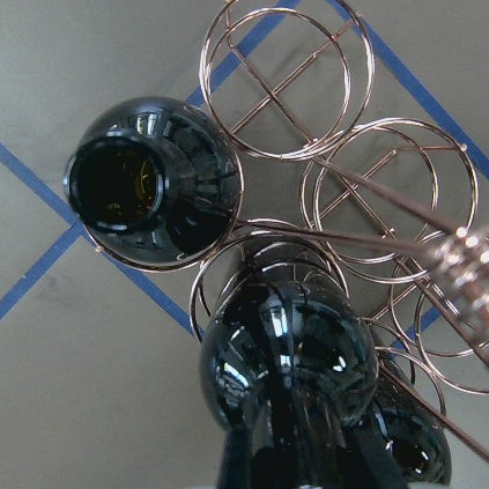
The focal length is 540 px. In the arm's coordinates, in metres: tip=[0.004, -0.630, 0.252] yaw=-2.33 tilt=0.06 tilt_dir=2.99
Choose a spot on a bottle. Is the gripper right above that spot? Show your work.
Bottle: pixel (153, 176)
Spot straight below the gripper: (267, 290)
Offset right in the picture ~ -0.047 m
Offset up in the picture ~ 0.085 m
Picture right, in the arm's axes = (cos(yaw), sin(yaw)) = (cos(-2.33), sin(-2.33)) = (-0.688, -0.725)
Picture up, in the arm's axes = (-sin(yaw), cos(yaw)) = (0.725, -0.688)
Move = offset right * picture right + offset up * picture up = -0.047 * (-0.688, -0.725) + 0.085 * (0.725, -0.688) = (0.094, -0.024) m
Target = tip + move = (0.004, -0.630) + (0.094, -0.024) = (0.098, -0.654) m
Length of the move = sqrt(0.094**2 + (-0.024)**2) = 0.097 m
Lined up (within 0.02 m)? 0.097 >= 0.02, so no
